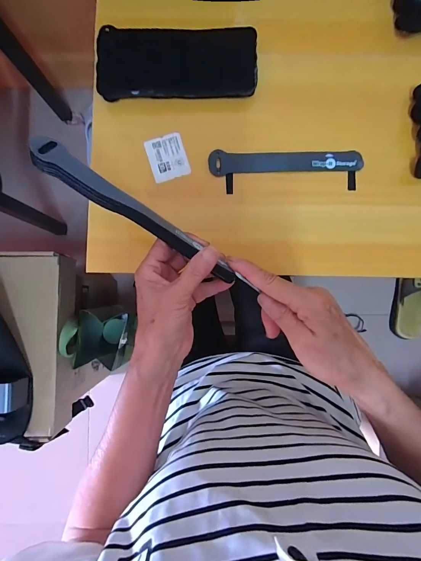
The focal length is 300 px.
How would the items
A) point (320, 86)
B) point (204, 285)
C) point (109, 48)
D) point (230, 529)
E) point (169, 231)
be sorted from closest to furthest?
point (230, 529), point (169, 231), point (204, 285), point (109, 48), point (320, 86)

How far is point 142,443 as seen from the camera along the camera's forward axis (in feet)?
0.93

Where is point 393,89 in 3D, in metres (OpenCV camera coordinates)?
(0.258, -0.269, 0.422)

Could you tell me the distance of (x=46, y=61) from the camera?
0.81m

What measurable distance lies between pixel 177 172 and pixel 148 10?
0.24m

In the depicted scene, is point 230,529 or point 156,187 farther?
point 156,187

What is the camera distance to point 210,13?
1.397 feet

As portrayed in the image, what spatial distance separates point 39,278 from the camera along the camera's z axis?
1.749 feet

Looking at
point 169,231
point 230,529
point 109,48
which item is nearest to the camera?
point 230,529

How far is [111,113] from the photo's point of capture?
403 mm

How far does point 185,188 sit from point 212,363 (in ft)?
0.81

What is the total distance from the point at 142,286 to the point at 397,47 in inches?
18.77

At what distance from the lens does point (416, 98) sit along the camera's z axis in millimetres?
391

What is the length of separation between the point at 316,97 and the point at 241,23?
5.87 inches

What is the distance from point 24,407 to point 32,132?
0.82 meters

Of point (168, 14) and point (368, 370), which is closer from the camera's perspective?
point (368, 370)

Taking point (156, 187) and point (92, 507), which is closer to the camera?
point (92, 507)

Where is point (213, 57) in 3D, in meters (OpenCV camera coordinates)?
(0.004, -0.298, 0.400)

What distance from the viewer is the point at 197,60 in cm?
40.4

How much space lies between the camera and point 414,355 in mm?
851

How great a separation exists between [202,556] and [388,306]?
34.22 inches

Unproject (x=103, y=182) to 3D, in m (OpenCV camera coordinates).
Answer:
(-0.095, -0.086, 0.265)

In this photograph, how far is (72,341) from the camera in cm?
59.4
